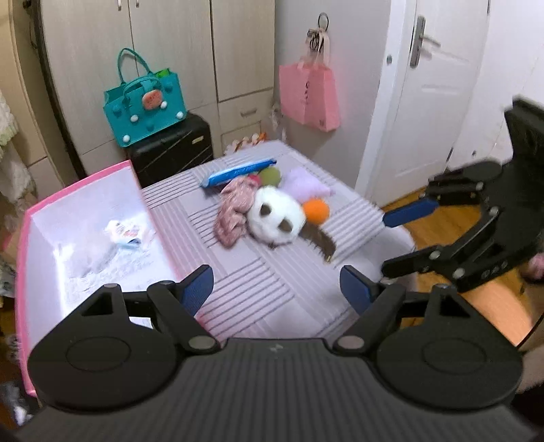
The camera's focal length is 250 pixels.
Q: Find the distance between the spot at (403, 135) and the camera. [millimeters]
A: approximately 1033 millimeters
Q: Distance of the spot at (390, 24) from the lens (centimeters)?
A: approximately 60.7 centimeters
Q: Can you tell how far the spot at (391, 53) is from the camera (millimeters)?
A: approximately 692 millimeters
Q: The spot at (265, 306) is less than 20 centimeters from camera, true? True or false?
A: false
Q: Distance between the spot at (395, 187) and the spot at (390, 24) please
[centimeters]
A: approximately 90.9 centimeters
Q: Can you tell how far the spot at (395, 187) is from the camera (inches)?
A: approximately 51.7 inches
